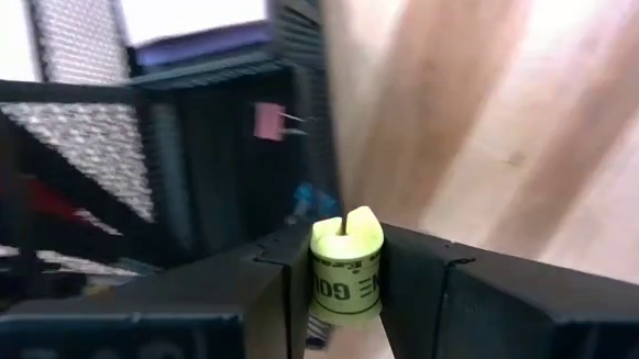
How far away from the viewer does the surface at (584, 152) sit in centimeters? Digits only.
13.2
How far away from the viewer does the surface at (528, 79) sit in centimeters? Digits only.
13.2
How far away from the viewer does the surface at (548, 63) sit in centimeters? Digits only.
12.9
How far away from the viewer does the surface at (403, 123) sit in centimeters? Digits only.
15.0
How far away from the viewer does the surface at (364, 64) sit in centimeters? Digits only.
15.0
